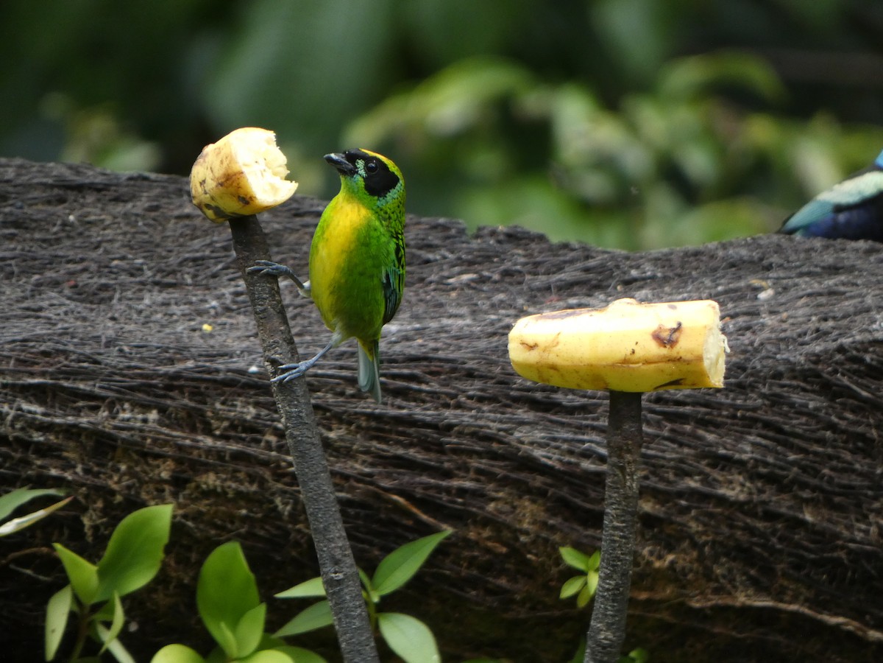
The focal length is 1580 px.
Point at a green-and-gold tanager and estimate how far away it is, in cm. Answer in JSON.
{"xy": [355, 261], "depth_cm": 85.4}
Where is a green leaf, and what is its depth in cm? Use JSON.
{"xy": [134, 552], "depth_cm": 76.5}
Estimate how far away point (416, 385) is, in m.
0.83
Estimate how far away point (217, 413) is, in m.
0.80
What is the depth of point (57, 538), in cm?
80.0
